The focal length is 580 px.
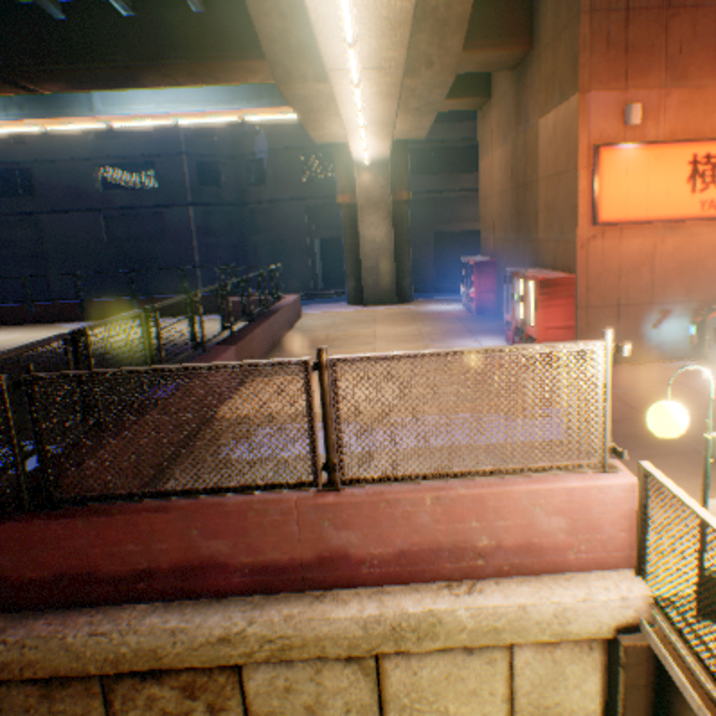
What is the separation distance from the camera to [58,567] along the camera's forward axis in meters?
5.27

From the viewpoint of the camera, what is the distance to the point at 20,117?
20.7 m

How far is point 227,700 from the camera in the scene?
5266 mm

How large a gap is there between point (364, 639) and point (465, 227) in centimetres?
3394

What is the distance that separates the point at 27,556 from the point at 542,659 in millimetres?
4627

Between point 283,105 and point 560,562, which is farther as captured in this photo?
point 283,105

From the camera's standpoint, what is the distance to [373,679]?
5.18 metres

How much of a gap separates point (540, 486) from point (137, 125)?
2145cm

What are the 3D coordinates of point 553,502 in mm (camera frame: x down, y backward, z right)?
(1276, -4988, 1747)

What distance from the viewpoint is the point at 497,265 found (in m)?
20.7

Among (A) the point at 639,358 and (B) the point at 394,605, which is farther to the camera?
(A) the point at 639,358

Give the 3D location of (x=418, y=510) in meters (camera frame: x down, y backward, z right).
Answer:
(1.33, -5.04, 0.55)

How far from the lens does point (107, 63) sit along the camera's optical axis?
1516 cm

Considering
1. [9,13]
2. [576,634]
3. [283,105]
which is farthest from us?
[283,105]

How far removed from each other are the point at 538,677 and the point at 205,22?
16.0m

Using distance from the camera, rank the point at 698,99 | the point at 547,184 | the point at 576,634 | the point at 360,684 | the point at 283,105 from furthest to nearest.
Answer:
the point at 283,105 → the point at 547,184 → the point at 698,99 → the point at 360,684 → the point at 576,634

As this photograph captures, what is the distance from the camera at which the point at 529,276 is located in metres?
13.1

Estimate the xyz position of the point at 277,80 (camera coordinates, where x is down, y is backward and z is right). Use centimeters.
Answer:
(-664, -1383, -184)

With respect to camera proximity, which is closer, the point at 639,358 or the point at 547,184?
the point at 639,358

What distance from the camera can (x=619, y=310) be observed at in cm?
1249

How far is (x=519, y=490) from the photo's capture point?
16.3 feet

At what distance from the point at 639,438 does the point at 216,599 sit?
20.7 feet

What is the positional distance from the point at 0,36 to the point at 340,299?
2050cm
